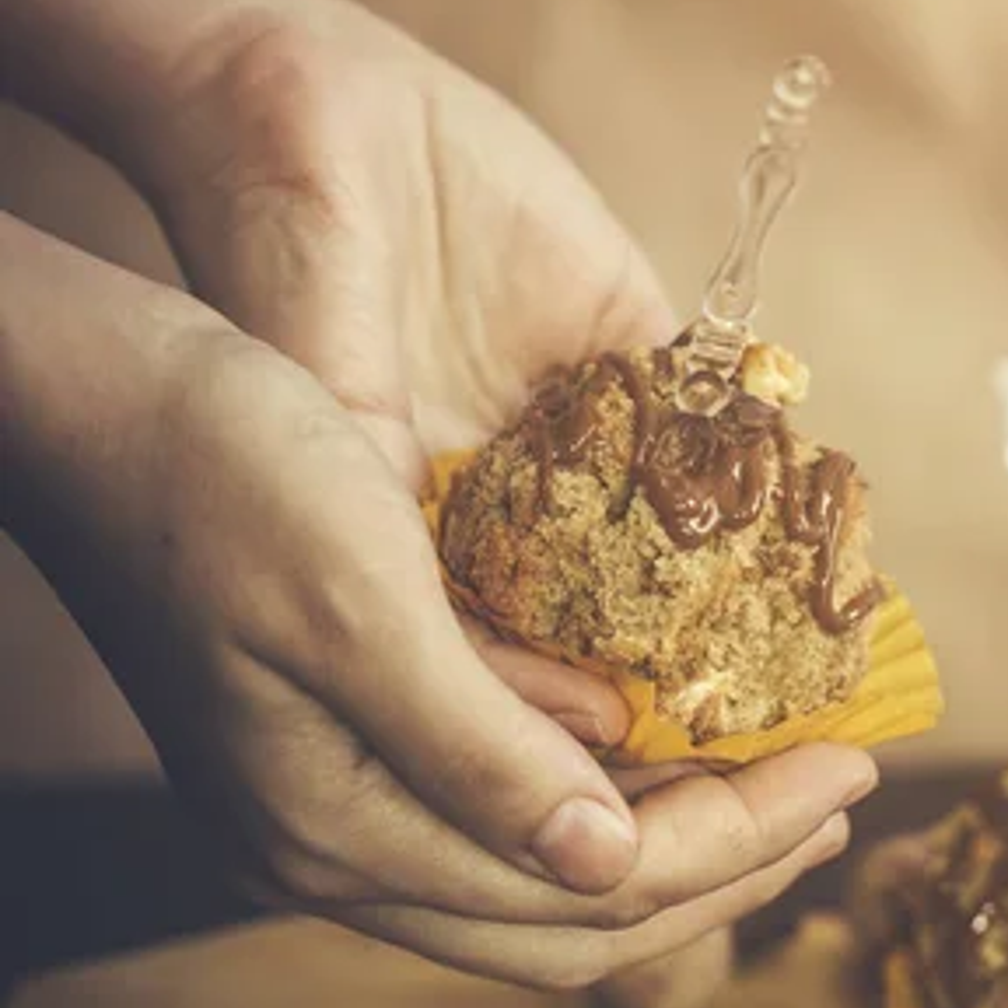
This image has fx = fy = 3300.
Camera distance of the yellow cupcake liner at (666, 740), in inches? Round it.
17 inches
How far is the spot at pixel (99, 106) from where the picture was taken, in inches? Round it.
19 inches
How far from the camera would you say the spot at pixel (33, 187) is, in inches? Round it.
20 inches
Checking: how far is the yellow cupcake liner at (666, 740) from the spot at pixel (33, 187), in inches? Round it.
6 inches
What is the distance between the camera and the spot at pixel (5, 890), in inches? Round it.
21 inches
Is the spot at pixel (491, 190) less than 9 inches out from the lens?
no
